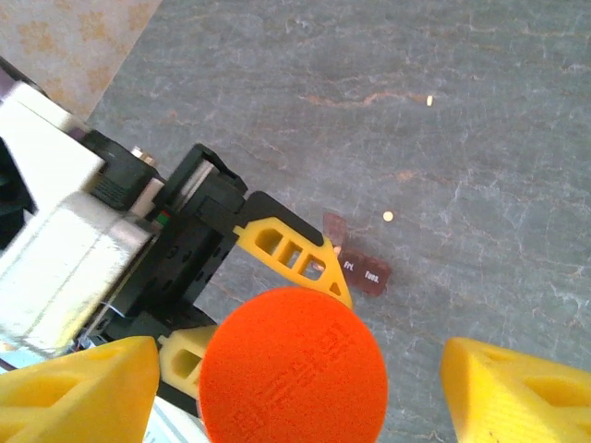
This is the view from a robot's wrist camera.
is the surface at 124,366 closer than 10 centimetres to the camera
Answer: yes
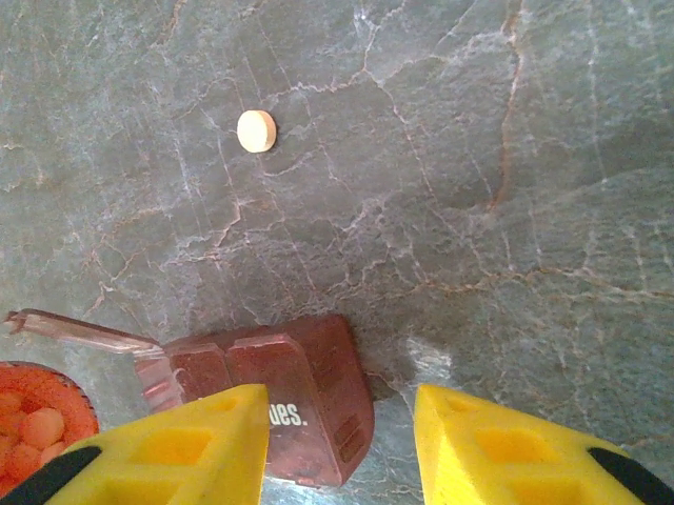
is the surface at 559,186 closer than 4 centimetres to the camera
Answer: no
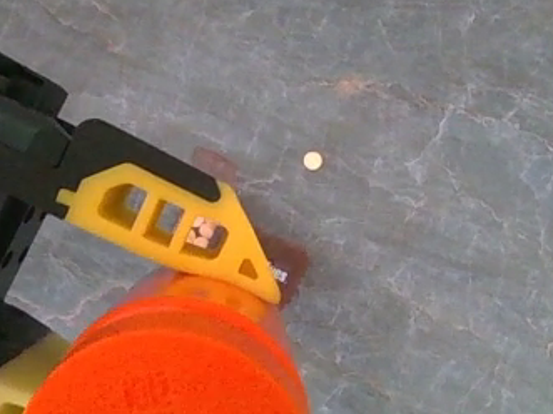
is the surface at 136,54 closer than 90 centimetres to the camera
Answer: yes
